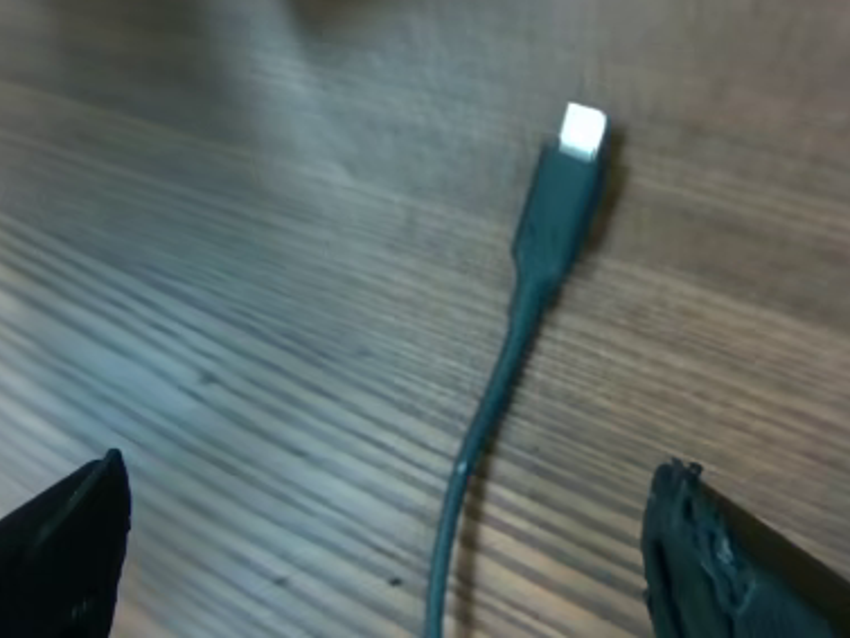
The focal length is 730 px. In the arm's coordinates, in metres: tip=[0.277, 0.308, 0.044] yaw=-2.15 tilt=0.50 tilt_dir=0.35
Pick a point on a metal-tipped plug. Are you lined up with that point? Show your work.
Metal-tipped plug: at (580, 129)
Going straight down, the gripper lands at: (498, 373)
Error right in the image ~ 0.014 m
Error up in the image ~ 0.048 m
Image right, in the arm's axes = (cos(yaw), sin(yaw)) = (cos(-2.15), sin(-2.15)) = (-0.547, -0.837)
Image up, in the arm's axes = (-sin(yaw), cos(yaw)) = (0.837, -0.547)
Move = error right * image right + error up * image up = 0.014 * (-0.547, -0.837) + 0.048 * (0.837, -0.547) = (0.033, -0.038) m
Target = tip + move = (0.277, 0.308) + (0.033, -0.038) = (0.310, 0.270) m
Distance to move = sqrt(0.033**2 + (-0.038)**2) = 0.050 m
Lined up (within 0.02 m)? 0.050 >= 0.02, so no
